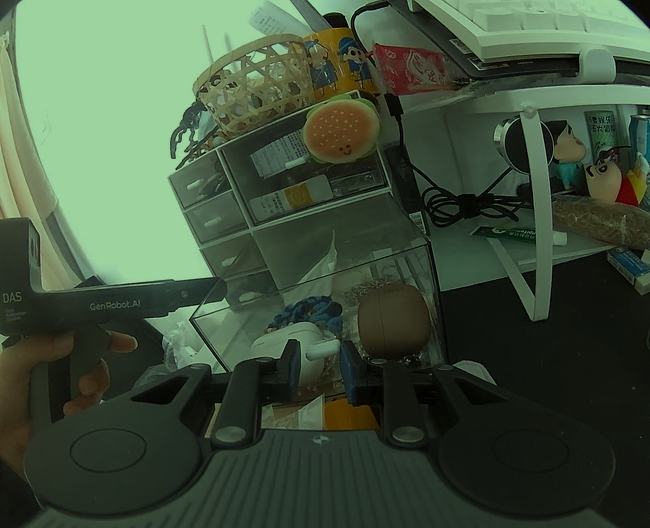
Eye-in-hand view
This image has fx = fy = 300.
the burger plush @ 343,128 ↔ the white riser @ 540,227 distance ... 15.5 centimetres
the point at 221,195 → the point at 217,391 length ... 25.2 centimetres
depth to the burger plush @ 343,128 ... 21.0 centimetres
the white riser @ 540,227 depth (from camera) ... 13.8 centimetres
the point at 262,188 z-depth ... 28.5 centimetres
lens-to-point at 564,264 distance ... 20.3 centimetres
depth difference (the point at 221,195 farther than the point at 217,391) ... 21.1 centimetres
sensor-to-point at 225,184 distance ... 28.8 centimetres
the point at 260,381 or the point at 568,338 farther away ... the point at 568,338
